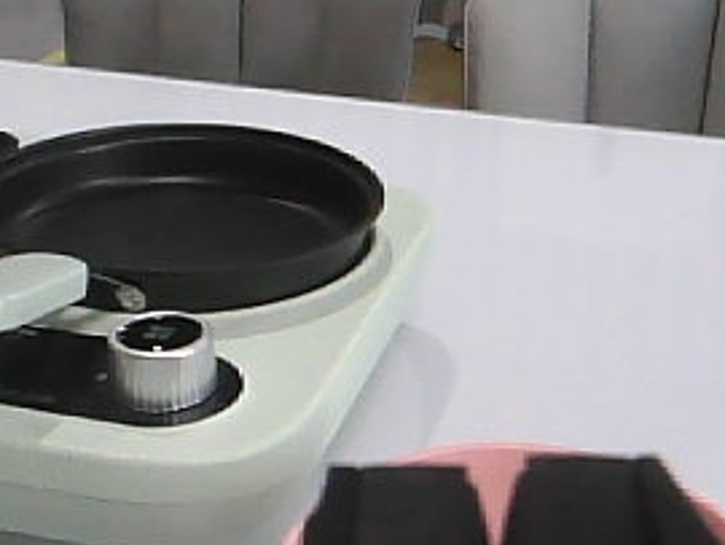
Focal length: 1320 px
The point at (x=479, y=516) lies at roughly 106 mm from the camera.
distance from the point at (x=479, y=516) to the point at (x=79, y=44) is roughly 1711 mm
Looking through the camera, the point at (x=146, y=97) is about 920 mm away.
From the point at (x=342, y=124) to the point at (x=669, y=355) it is 353 mm.
In camera coordinates, the point at (x=336, y=251) has a depth of 490 mm.
The point at (x=669, y=355) lies at roughly 591 mm from the camera.
In this image, the depth of the point at (x=79, y=44) is roughly 1744 mm.
The point at (x=146, y=97) and the point at (x=336, y=251) sit about 466 mm from each other.
